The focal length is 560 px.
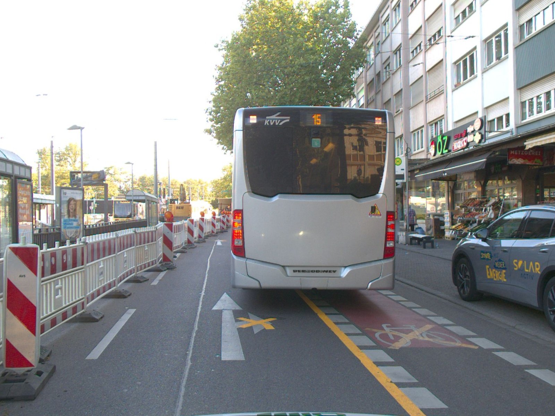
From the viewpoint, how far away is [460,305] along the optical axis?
9440 mm

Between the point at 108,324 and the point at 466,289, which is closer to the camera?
the point at 108,324

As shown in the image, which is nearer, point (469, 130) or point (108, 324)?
point (108, 324)

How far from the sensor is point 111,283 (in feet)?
31.3

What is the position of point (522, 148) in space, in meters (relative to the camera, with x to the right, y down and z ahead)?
(8.07, -1.88, 18.50)

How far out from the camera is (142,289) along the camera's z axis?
35.9 ft

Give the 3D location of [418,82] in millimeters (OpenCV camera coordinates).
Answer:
(8552, -7266, 34089)

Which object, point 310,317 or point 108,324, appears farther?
point 310,317

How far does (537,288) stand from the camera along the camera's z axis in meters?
7.65

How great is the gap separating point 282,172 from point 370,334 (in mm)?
2555

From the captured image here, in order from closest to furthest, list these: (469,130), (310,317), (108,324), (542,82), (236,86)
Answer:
(108,324) < (310,317) < (542,82) < (469,130) < (236,86)

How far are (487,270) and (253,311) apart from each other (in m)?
3.84

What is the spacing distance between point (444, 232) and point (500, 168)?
5328 millimetres

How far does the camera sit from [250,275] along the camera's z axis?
8188 mm

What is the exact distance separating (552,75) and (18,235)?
667 inches

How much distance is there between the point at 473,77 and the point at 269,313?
20.5m

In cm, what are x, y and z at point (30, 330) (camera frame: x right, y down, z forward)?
(-215, 102, 486)

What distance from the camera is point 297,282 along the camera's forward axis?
8.19m

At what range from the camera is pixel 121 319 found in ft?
25.8

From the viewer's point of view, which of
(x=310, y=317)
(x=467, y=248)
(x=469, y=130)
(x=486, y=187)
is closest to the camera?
(x=310, y=317)

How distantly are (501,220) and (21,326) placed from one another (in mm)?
7063

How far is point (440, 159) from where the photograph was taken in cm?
2336

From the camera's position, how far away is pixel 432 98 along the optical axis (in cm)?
3091
